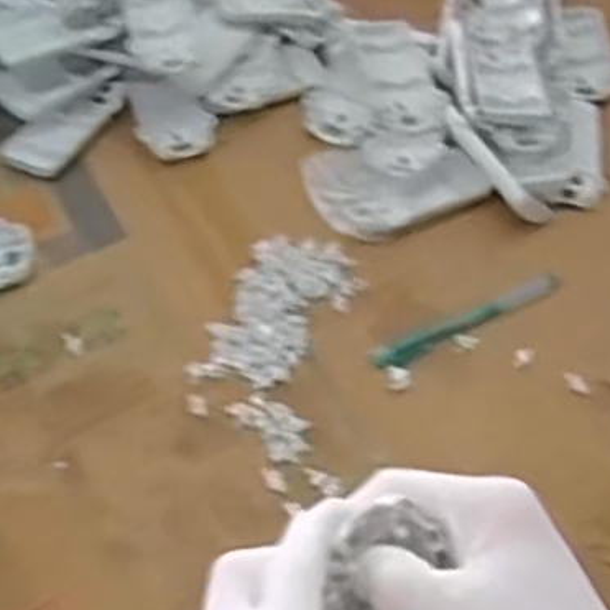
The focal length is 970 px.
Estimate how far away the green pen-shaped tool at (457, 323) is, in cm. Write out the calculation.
Edge pixels: (374, 366), (555, 276)
True span across the line of sight ≈ 12.3 cm
Span in pixels = √((555 − 374)² + (366 − 276)²) = 202 px
Distance = focal length × true span / span in pixels = 970 × 12.3 / 202 = 59.1 cm
